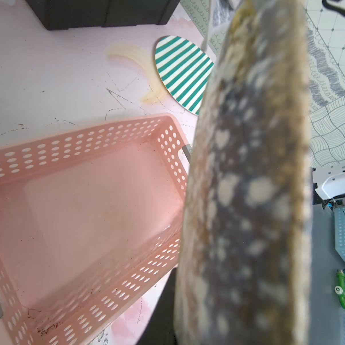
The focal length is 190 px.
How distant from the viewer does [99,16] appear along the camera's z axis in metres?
0.413

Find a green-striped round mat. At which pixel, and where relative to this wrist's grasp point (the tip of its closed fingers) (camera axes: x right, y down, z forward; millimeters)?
[182,75], offset (17, -298, 429)

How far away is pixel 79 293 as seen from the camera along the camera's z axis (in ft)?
0.934

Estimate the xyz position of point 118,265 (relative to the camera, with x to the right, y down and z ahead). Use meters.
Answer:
(-0.080, 0.134, 0.317)

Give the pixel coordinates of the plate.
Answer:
[248,178]

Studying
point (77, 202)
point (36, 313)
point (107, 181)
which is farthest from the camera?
point (107, 181)

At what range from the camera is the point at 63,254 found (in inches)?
11.44

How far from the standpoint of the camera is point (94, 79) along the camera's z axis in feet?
1.309

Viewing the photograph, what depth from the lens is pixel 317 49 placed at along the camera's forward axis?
523 mm

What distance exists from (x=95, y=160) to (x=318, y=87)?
0.689m

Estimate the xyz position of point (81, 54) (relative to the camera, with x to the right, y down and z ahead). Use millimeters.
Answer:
(-175, -217, 402)

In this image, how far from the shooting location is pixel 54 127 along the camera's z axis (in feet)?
1.110

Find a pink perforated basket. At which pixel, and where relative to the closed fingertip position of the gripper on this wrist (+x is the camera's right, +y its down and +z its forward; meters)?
(61, 209), offset (-0.171, 0.001, 0.211)

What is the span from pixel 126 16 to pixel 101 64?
135mm

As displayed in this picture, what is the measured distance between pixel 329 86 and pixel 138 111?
597 millimetres

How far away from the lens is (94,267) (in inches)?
11.88

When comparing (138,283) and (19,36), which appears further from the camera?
(19,36)

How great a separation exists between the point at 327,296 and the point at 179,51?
31.91 inches

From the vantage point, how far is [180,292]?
0.068 m

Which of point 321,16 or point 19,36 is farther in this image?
point 321,16
